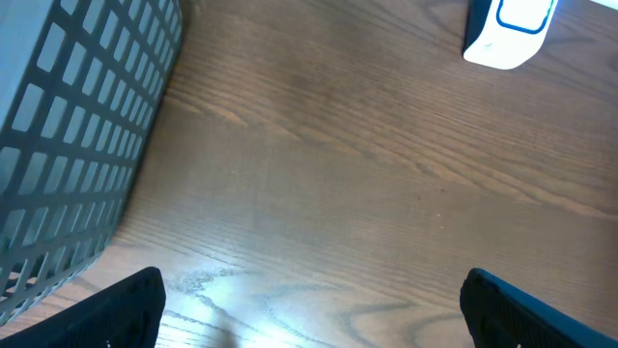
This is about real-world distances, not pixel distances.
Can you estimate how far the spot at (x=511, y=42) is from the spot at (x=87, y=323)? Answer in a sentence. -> A straight line from the spot at (x=87, y=323) to the spot at (x=511, y=42) would be 52.4 centimetres long.
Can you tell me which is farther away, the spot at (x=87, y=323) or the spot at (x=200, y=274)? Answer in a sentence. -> Given the spot at (x=87, y=323) and the spot at (x=200, y=274), the farther one from the lens is the spot at (x=200, y=274).
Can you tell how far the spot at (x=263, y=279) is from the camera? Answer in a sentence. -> Looking through the camera, the spot at (x=263, y=279) is about 41.4 centimetres away.
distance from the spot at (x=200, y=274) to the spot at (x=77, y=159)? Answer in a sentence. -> A straight line from the spot at (x=200, y=274) to the spot at (x=77, y=159) would be 22.4 centimetres long.
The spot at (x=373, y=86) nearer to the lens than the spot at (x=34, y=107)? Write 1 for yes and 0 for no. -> 0
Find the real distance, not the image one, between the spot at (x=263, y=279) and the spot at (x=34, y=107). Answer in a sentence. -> The spot at (x=263, y=279) and the spot at (x=34, y=107) are 31.2 centimetres apart.
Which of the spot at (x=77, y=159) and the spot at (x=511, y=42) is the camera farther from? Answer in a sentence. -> Between the spot at (x=511, y=42) and the spot at (x=77, y=159), the one that lies farther from the camera is the spot at (x=511, y=42).
